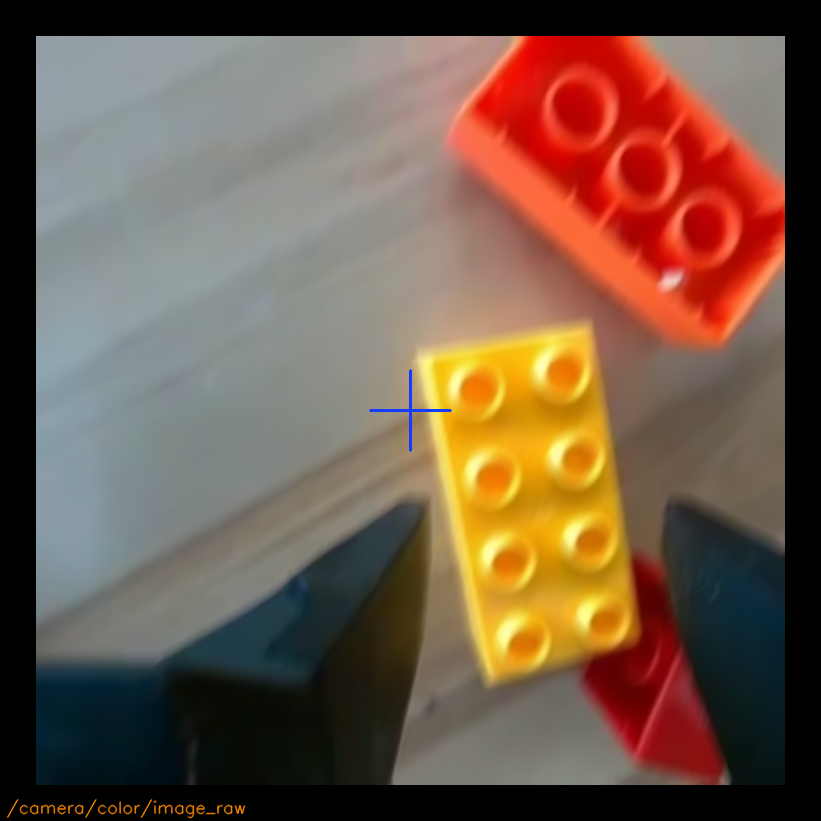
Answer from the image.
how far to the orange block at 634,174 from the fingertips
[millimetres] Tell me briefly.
approx 69 millimetres
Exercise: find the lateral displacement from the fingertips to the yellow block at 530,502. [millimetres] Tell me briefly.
4 millimetres to the left, approximately.
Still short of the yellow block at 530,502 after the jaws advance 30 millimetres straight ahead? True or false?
false
